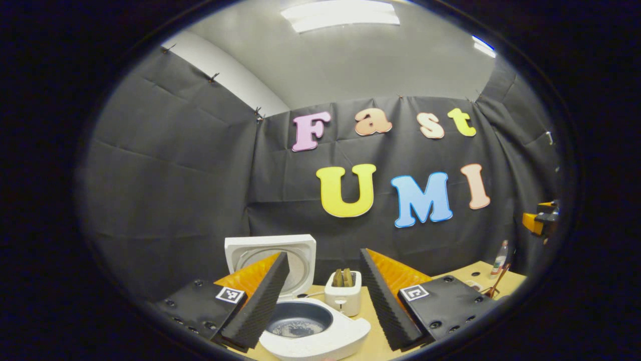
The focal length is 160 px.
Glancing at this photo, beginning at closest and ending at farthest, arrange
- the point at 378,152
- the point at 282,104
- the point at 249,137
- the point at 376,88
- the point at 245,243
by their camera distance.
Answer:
the point at 245,243 → the point at 378,152 → the point at 249,137 → the point at 376,88 → the point at 282,104

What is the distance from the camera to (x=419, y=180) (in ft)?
2.505

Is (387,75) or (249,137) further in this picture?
(387,75)

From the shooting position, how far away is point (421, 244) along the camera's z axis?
0.662m

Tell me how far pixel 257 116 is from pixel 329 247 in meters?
1.396

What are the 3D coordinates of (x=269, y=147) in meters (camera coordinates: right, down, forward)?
(-0.417, -0.314, 1.193)

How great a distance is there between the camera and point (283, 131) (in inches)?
47.25

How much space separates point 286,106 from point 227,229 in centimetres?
311.7

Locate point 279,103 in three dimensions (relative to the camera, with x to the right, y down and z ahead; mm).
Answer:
(-858, -1819, 2826)

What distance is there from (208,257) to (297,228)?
0.593 metres

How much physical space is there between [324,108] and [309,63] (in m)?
1.504

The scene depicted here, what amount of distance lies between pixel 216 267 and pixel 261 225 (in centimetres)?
46.3

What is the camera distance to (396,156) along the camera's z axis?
2.797 feet

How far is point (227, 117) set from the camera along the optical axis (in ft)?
3.070

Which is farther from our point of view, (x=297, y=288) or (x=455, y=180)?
(x=455, y=180)

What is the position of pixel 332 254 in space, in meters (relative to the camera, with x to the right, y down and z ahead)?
(0.059, 0.461, 0.808)

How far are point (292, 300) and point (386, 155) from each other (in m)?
0.922

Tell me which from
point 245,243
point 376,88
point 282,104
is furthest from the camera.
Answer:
point 282,104

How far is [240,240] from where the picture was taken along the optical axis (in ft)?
1.083

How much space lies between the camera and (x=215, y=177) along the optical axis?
2.725ft

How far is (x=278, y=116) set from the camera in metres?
1.296

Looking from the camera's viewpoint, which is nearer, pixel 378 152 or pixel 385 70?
pixel 378 152

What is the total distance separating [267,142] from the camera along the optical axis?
1220 mm
